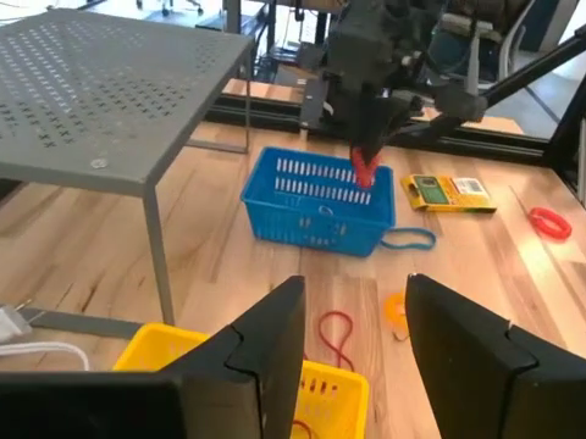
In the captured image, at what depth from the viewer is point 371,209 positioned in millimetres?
472

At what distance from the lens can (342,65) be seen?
0.31 m

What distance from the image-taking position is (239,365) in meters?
0.06

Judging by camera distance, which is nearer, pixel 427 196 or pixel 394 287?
pixel 394 287

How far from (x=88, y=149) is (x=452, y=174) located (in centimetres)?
48.7

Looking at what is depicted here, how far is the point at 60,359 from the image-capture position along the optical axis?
0.31 m

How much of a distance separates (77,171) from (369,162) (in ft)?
0.83

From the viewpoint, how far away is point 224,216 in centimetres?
45.4

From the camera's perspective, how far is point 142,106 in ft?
1.00

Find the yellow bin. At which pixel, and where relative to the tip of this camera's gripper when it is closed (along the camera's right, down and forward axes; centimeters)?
[335,389], offset (0.9, 9.1, 14.8)

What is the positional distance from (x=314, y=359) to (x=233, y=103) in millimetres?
473

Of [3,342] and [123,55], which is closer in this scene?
[3,342]

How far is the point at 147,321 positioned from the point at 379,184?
0.28m

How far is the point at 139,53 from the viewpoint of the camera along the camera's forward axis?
1.304ft

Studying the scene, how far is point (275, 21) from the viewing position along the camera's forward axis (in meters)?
3.00

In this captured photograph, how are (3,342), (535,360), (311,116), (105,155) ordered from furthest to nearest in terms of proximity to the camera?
(311,116) > (3,342) > (105,155) > (535,360)

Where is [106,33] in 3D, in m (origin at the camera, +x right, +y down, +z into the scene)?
(-0.195, -0.197, 0.433)

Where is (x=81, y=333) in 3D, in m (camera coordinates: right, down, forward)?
(-0.167, 0.091, 0.325)
